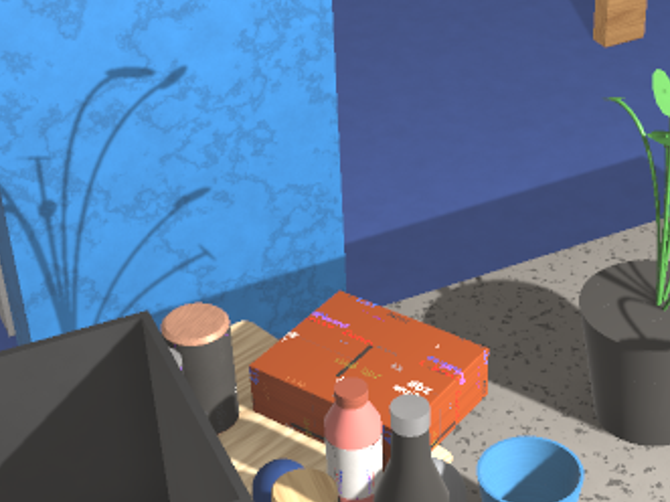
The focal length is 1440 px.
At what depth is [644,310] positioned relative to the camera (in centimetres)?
133.8

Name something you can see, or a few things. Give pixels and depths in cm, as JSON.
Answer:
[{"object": "cup", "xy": [529, 482], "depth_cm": 127.8}]

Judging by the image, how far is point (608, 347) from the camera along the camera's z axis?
1.315m

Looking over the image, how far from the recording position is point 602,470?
135.2 cm

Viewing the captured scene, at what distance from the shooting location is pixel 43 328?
251.5 cm

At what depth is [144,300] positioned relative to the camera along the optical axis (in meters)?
2.578

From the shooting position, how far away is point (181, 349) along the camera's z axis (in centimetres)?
135.1
